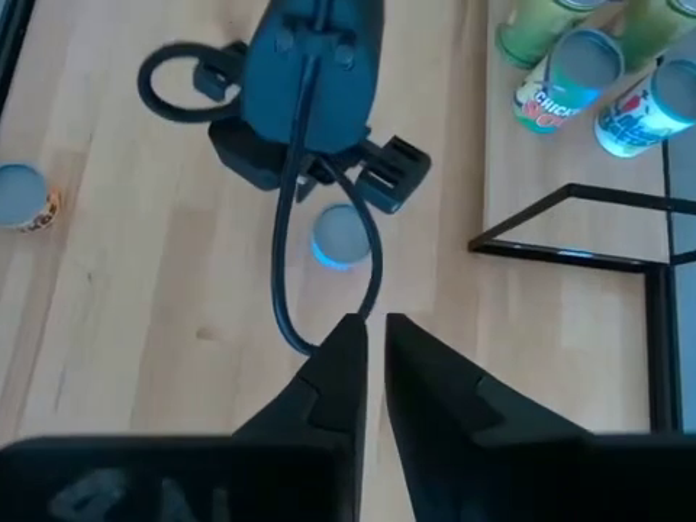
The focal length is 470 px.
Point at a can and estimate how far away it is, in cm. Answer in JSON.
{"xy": [670, 100], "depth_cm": 43.1}
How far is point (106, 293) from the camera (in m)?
0.459
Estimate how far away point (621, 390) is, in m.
0.493
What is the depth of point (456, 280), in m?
0.501
